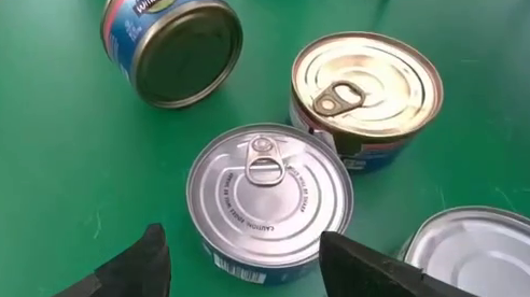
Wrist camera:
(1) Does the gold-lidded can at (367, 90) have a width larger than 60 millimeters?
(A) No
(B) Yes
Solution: (B) Yes
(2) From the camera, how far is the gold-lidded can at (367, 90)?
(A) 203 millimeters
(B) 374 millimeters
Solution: (A) 203 millimeters
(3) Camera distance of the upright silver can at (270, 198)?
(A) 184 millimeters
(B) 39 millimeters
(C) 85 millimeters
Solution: (A) 184 millimeters
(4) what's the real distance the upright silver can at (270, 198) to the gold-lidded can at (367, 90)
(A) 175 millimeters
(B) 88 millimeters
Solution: (B) 88 millimeters
